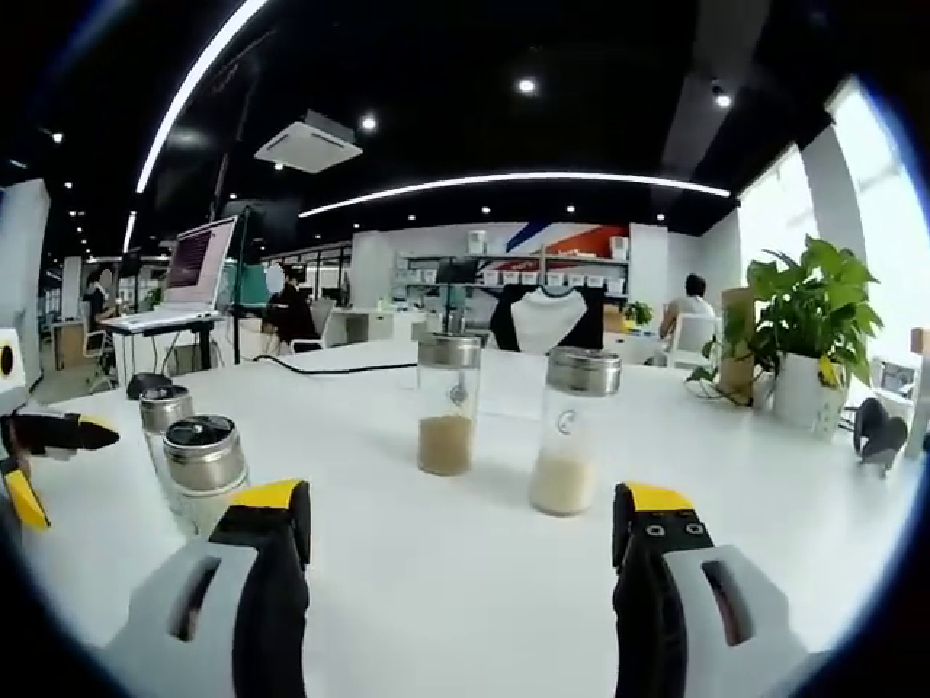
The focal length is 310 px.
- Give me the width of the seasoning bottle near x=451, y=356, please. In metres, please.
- 0.045 metres
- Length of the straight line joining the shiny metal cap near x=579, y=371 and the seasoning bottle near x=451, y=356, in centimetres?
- 10.1 centimetres
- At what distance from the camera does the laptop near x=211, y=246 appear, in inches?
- 21.7 inches
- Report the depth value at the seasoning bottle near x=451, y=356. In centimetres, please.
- 24.3 centimetres
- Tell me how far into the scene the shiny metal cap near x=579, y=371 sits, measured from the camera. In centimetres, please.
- 18.6 centimetres
